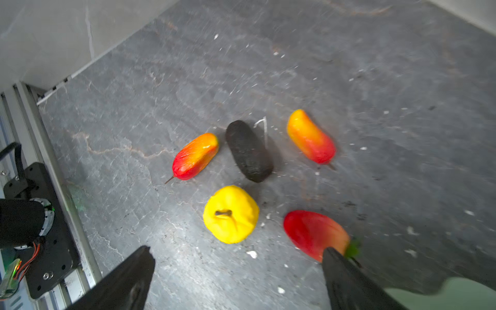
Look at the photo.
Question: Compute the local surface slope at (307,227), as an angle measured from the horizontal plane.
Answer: 27 deg

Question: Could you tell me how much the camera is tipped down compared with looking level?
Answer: 72 deg

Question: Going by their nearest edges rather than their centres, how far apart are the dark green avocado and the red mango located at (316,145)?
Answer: 4.2cm

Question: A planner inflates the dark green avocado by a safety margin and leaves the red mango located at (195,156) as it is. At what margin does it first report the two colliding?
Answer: 1.4cm

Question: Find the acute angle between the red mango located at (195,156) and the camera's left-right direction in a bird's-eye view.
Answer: 42 deg

